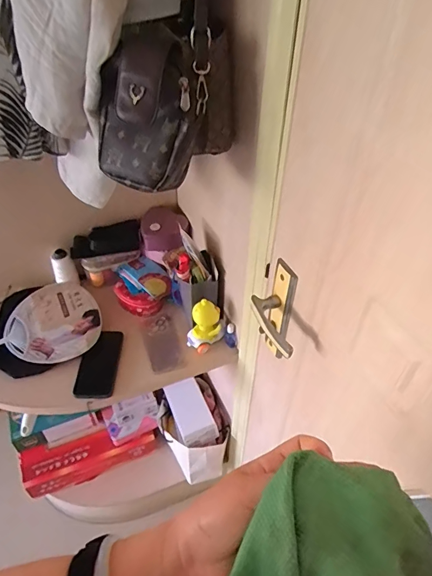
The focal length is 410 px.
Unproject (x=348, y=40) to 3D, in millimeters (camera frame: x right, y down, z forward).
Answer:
(124, -231, 386)

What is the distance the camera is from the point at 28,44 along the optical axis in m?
0.535

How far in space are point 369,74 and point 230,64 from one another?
0.899 feet

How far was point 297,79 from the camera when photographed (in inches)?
18.64

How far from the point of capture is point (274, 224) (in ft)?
2.024

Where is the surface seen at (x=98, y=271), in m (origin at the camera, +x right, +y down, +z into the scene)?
(-0.285, -0.040, 1.002)

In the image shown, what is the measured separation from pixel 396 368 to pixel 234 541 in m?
0.267

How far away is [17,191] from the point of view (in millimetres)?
1165

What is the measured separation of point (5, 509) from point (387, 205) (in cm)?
171.3

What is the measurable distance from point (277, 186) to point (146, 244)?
0.471 m

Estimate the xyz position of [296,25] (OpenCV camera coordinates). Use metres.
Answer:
(0.087, -0.283, 0.446)

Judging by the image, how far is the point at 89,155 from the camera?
2.204 ft

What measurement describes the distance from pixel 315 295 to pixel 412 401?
181mm

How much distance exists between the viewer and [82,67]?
0.536 meters

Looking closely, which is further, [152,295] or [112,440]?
[112,440]

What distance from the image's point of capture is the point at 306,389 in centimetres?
66.6

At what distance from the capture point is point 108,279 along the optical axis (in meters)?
1.020

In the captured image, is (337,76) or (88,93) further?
(88,93)

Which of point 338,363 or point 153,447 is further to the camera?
point 153,447

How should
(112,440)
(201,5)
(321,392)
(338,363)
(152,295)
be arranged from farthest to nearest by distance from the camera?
(112,440) → (152,295) → (321,392) → (338,363) → (201,5)

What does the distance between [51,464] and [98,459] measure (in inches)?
4.95

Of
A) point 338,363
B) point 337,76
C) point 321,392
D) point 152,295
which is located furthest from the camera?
point 152,295

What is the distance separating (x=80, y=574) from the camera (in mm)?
298
